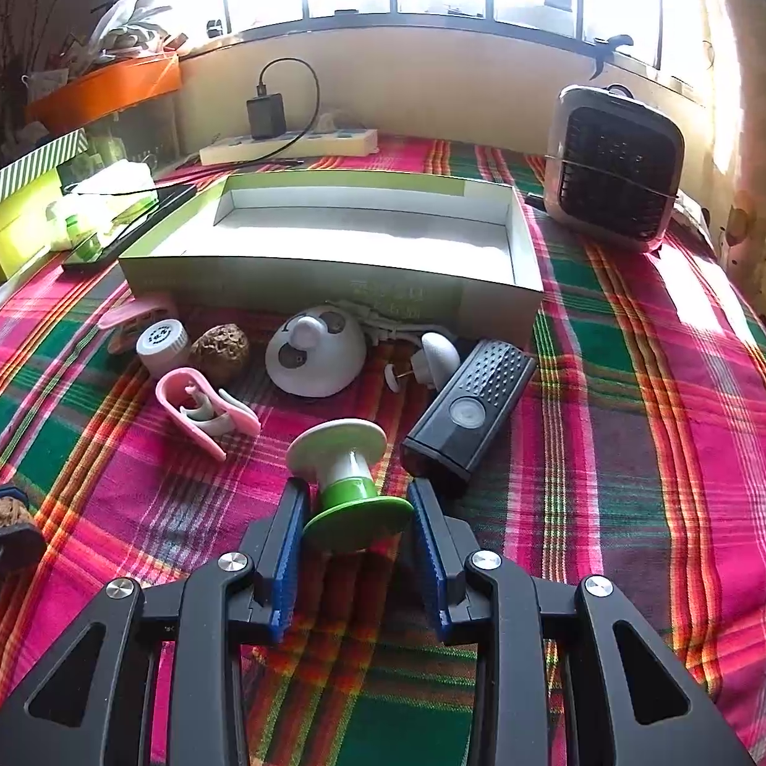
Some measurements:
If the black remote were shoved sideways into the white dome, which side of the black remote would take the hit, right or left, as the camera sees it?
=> Left
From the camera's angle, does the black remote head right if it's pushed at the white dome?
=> No
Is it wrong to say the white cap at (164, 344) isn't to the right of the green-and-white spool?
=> No
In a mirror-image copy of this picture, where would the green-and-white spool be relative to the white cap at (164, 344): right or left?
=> Left
